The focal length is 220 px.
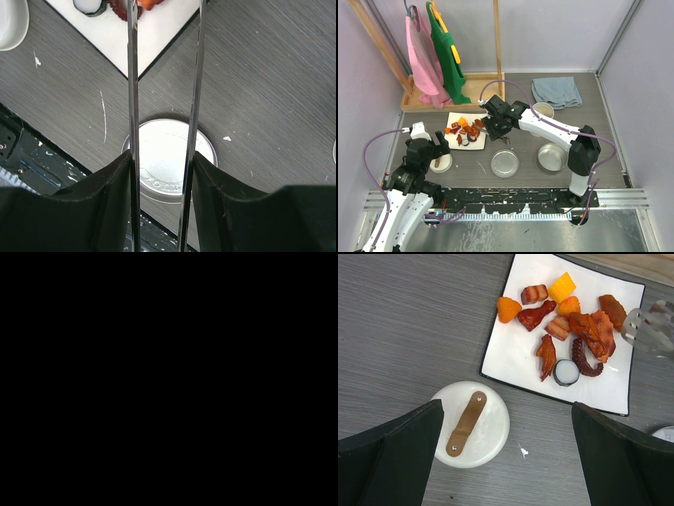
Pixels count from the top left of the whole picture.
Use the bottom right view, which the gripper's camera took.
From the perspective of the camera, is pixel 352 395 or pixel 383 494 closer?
pixel 383 494

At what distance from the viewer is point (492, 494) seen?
10.98 inches

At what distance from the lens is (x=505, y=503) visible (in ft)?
0.917

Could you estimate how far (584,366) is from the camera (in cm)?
30.0

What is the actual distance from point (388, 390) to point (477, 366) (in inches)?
4.56

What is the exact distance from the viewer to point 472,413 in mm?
253

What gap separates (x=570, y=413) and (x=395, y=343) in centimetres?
25.7

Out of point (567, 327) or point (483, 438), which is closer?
point (483, 438)

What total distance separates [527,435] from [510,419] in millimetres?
33

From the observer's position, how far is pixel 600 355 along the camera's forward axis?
0.965 ft

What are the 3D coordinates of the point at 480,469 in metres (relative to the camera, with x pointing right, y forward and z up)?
(-0.033, 0.281, -0.115)

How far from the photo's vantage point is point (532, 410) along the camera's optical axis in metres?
0.304

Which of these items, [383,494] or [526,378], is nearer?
[383,494]

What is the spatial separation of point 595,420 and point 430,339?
0.824ft

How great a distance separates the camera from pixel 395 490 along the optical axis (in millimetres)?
88

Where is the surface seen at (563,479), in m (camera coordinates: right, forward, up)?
(0.078, 0.296, -0.136)

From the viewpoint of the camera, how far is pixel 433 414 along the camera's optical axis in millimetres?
131

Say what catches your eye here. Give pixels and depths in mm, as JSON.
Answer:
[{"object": "white lid", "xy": [493, 429], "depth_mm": 268}]
